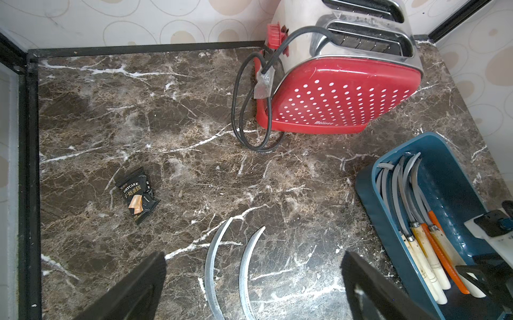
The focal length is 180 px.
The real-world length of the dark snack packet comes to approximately 2.9 inches.
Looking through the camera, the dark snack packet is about 12.2 inches away.
